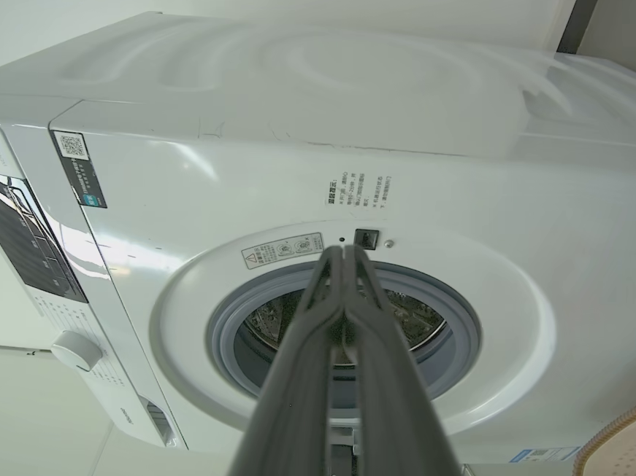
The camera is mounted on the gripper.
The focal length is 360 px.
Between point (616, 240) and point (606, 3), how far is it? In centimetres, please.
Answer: Approximately 64.2 cm.
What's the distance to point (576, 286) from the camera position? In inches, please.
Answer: Around 13.3 in.
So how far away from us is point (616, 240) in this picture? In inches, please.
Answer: It's about 11.8 in away.
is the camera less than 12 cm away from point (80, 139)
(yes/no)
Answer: No.
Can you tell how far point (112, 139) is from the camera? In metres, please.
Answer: 0.264 m, roughly.
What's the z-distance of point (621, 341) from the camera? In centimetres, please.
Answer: 39.6 cm.
